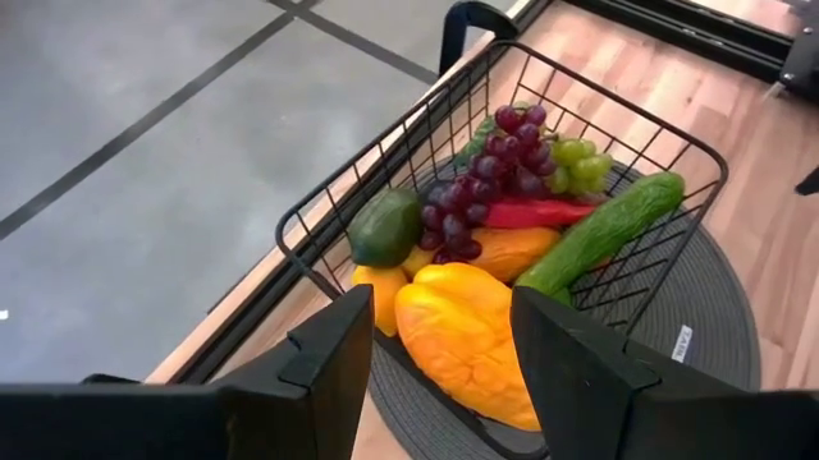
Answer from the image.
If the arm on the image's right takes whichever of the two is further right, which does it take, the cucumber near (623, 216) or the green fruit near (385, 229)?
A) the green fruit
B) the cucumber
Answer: B)
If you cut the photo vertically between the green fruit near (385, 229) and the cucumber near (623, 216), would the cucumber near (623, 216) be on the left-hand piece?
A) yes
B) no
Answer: B)
